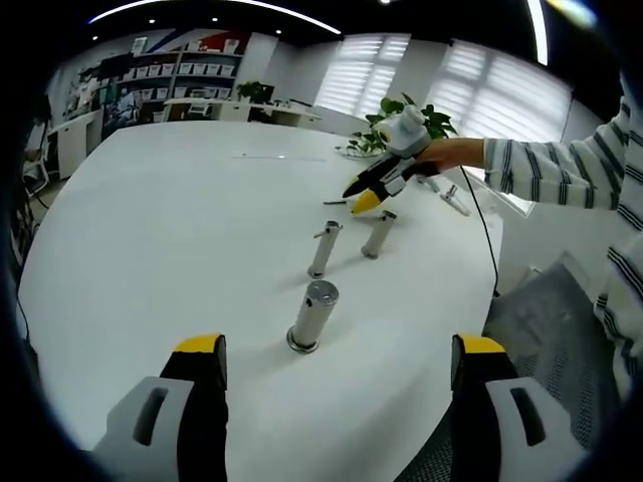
Compute the depth difference, the point at (286, 188) minus the point at (392, 378). Report lengths in centimeters. 22.0 cm
how far away is the point at (393, 67) from the camera in this shot
Report lengths in centimeters. 228.8 cm
The point at (223, 129) is how far from the camera in centimeters? 64.8 cm
Depth to the point at (336, 335), please. Report lengths in centimeters. 17.2 cm
